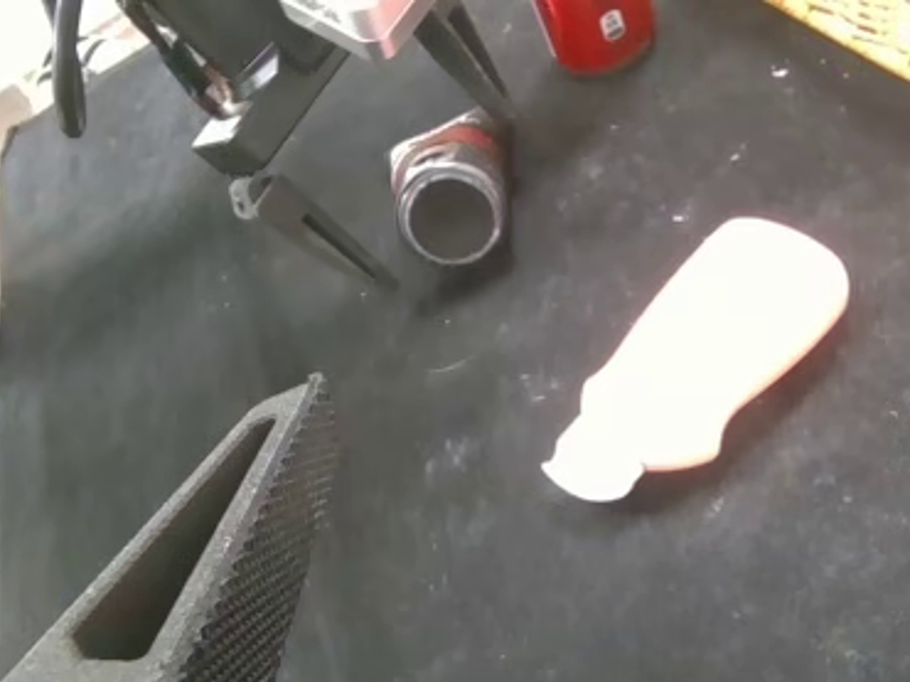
Operator: How far from the bottle at (743, 311) is the red can at (601, 40)?
A: 0.207 meters B: 0.352 meters
Robot: A
Operator: What size is the bottle at (743, 311) along its longest edge?
A: 0.066 meters B: 0.036 meters C: 0.020 meters D: 0.119 meters
Robot: D
